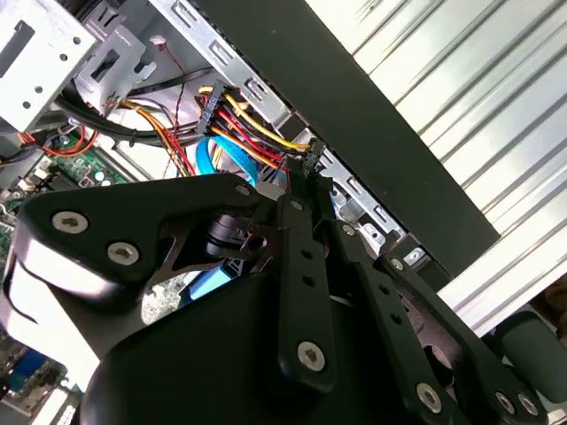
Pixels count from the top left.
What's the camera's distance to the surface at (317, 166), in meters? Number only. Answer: 0.181
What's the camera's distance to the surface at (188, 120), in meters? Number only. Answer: 0.332
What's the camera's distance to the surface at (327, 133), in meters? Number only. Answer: 0.173
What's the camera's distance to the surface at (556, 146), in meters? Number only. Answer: 0.364
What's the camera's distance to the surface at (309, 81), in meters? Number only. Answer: 0.165
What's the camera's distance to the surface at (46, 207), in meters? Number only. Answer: 0.069
